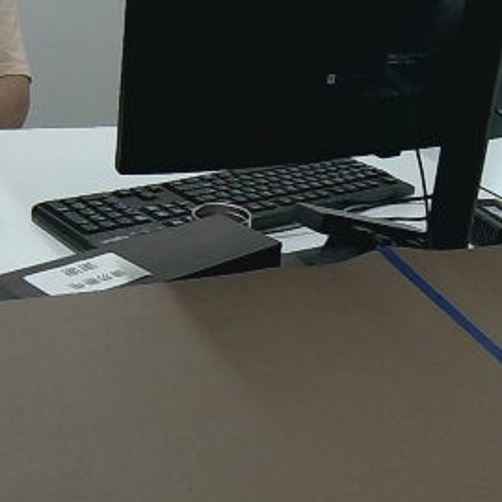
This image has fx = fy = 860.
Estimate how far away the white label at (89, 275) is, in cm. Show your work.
Actual size ≈ 6.1 cm
Endpoints: (40, 288), (134, 264)
Size in pixels = √((134 − 40)² + (288 − 264)²) = 97 px
Distance from the camera = focal length × actual size / size in pixels = 860 × 6.1 / 97 = 54.1 cm
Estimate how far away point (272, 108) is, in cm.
70.9
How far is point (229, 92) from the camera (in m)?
0.689
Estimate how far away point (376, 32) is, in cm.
70.6
